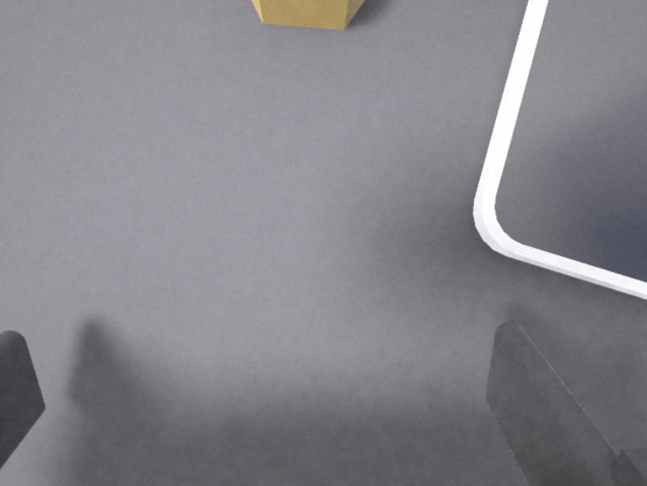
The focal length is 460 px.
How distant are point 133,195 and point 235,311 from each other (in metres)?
0.034

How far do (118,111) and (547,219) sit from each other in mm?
95

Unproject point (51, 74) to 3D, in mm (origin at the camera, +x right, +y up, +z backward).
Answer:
(-61, 37, -103)

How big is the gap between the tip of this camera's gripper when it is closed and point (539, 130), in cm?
7.4

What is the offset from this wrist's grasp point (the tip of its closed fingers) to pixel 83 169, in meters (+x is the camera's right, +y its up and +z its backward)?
(-0.042, 0.039, -0.015)

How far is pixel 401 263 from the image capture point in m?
0.102

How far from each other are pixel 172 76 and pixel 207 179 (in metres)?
0.025

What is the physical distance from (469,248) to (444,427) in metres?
0.039

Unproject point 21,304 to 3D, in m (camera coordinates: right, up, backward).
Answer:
(-0.064, -0.013, -0.098)

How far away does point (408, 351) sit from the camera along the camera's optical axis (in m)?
0.100

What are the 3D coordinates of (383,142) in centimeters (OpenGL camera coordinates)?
(1.4, 2.3, -10.5)

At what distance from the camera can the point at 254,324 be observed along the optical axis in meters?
0.099

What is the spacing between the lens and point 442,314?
10.1 cm

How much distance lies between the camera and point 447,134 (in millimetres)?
105

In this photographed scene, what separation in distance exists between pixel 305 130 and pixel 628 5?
0.247ft

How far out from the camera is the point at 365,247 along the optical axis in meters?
0.102

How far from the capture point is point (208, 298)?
0.100 m

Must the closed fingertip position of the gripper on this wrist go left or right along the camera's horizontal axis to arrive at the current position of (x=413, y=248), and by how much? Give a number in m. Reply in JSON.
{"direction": "right", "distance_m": 0.031}

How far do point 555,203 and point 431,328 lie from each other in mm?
37

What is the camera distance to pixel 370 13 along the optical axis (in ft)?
0.352

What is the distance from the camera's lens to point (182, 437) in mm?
97
